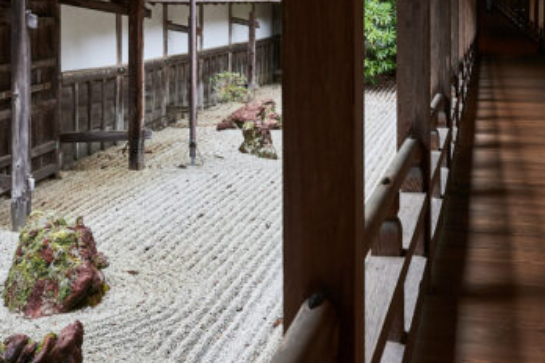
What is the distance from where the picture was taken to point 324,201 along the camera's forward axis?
5.67ft

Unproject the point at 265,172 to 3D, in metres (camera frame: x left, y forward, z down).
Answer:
(0.08, 11.42, -0.10)

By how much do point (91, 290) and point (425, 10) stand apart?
3.25 metres

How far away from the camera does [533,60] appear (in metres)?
22.9

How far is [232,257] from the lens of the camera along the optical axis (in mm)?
7415

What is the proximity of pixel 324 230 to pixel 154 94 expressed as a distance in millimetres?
13010

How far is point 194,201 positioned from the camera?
968 centimetres

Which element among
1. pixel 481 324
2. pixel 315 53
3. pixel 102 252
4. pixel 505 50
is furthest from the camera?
pixel 505 50

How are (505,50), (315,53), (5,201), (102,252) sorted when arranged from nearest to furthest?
(315,53) → (102,252) → (5,201) → (505,50)

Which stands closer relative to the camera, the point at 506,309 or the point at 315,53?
the point at 315,53

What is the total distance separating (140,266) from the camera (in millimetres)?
7122

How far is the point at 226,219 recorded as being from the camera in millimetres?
8781

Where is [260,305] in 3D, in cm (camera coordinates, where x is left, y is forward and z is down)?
(7, 616, 79)

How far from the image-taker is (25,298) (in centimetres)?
617

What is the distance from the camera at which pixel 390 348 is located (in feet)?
9.90

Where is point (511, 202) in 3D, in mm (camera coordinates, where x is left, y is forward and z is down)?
(-1465, 5855, 130)

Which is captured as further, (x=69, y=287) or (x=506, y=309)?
(x=69, y=287)

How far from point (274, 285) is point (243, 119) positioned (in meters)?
6.81

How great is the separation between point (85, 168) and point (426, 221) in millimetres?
7855

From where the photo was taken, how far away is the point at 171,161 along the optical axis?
11.9 meters

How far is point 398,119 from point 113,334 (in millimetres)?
2444

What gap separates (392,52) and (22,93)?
46.4ft

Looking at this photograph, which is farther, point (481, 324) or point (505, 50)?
point (505, 50)
